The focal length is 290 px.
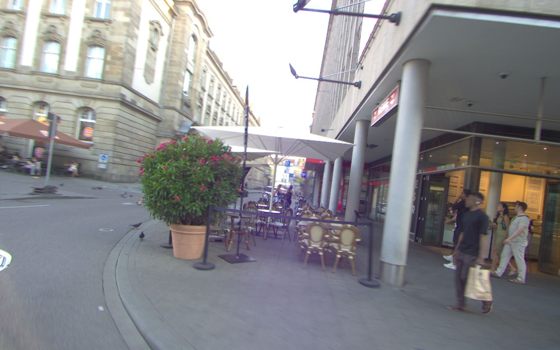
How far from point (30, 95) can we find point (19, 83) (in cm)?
143

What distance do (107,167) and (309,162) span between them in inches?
616

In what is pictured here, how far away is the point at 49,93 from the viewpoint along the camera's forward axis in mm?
22999

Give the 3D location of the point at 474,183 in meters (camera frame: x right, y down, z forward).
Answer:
(5.36, 0.01, 7.99)

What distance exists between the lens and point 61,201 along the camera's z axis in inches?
415

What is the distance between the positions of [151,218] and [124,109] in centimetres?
1783

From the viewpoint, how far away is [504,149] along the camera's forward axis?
29.4 feet

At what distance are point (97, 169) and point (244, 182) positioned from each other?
21.0m

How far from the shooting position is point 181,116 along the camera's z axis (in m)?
30.8

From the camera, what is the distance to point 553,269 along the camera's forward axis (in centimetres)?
889

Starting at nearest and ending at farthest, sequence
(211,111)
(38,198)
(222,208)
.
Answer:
(222,208) → (38,198) → (211,111)

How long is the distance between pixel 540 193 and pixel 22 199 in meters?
19.3

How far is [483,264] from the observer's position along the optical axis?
3.89 m

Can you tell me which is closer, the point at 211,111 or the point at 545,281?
the point at 545,281

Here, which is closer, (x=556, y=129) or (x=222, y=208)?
(x=222, y=208)

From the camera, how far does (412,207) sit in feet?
16.5

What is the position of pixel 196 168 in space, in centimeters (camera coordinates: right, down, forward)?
(-137, -23, 465)

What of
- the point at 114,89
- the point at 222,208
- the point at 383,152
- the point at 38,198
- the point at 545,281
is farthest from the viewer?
the point at 114,89

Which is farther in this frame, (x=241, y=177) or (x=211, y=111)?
(x=211, y=111)

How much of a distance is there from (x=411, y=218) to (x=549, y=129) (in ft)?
20.0

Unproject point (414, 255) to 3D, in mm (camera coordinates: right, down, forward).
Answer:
(3708, 1944, 8041)

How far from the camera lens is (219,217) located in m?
5.26

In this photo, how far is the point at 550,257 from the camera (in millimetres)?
8492
